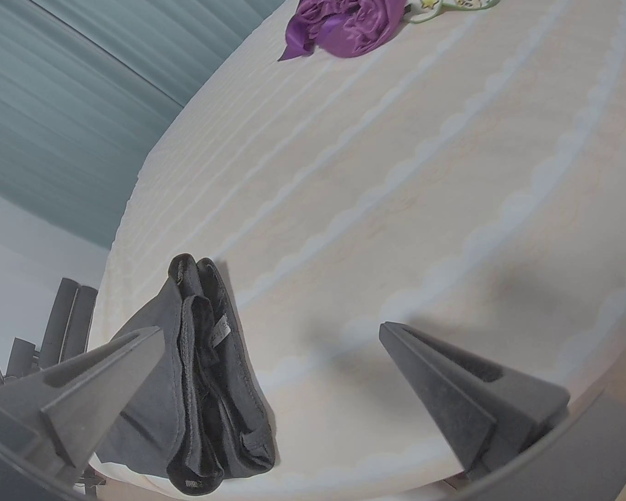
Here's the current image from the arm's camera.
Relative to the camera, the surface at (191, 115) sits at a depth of 742 millimeters.
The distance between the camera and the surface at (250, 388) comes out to 161 millimeters.
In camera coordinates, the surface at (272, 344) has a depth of 176 millimeters.
